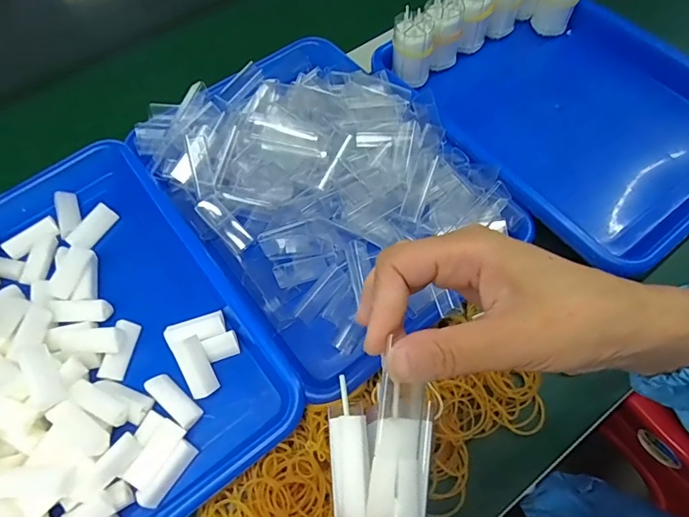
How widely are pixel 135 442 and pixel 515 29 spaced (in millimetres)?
561

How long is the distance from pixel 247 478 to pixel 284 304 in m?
0.133

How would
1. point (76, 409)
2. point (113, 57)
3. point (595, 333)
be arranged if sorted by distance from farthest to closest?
point (113, 57) > point (76, 409) > point (595, 333)

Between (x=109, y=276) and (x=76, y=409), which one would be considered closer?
(x=76, y=409)

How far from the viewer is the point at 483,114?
1.645 ft

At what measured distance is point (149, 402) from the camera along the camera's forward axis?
34.3 centimetres

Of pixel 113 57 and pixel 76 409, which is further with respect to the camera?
pixel 113 57

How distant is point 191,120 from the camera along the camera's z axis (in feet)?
1.468

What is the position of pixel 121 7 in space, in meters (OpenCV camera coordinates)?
(-0.358, -0.402, 0.734)

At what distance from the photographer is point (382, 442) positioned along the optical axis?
0.199 meters

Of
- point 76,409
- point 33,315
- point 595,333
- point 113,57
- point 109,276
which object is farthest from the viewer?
point 113,57

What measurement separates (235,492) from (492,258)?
0.243 meters

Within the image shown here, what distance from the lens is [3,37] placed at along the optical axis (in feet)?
2.142

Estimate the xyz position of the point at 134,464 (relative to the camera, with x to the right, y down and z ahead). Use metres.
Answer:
(-0.145, 0.142, 0.315)

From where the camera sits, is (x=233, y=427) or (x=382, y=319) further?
(x=233, y=427)

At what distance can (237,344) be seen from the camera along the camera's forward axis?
0.362m

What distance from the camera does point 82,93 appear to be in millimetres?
733

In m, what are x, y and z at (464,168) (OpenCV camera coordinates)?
(0.109, -0.081, 0.414)

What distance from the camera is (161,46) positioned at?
77.5 cm

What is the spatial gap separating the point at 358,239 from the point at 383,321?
0.600ft

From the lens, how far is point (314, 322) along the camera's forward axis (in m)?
0.381

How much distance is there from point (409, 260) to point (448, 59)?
0.366 m

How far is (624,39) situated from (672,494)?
1.904ft
